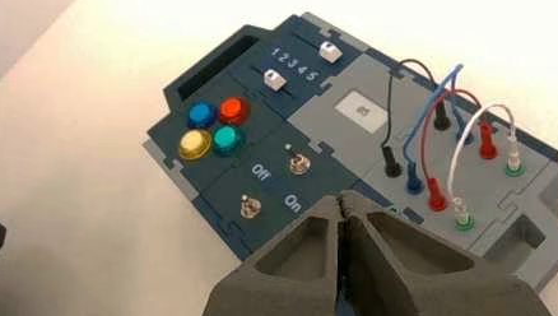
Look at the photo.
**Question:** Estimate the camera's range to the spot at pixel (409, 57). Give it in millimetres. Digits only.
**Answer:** 578

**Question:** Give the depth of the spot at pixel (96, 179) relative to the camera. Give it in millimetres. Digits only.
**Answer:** 645

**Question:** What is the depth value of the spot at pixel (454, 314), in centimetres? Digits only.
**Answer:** 7.7

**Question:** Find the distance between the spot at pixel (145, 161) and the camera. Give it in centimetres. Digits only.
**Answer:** 63.3

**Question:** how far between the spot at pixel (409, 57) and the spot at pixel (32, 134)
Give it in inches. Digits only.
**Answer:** 19.7

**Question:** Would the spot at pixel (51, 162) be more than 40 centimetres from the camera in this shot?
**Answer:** yes

